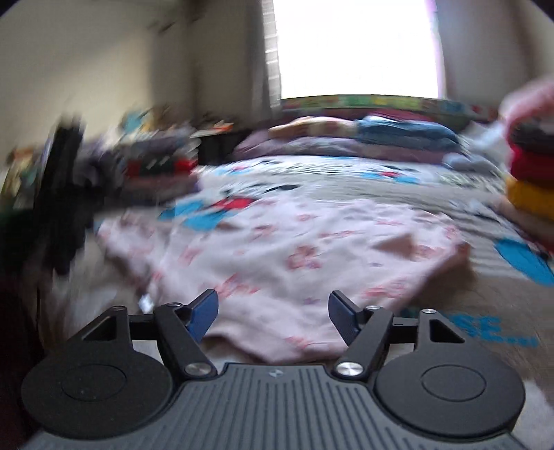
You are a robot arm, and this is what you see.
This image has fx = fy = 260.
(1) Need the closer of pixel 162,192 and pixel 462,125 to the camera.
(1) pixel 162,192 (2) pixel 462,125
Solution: 1
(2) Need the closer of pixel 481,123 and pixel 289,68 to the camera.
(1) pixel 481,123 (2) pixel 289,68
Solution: 1
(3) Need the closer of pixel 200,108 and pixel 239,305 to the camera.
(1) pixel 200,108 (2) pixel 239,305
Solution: 2
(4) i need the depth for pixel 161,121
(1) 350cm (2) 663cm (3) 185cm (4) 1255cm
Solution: 3
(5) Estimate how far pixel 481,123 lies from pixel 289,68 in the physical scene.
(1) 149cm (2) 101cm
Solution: 1
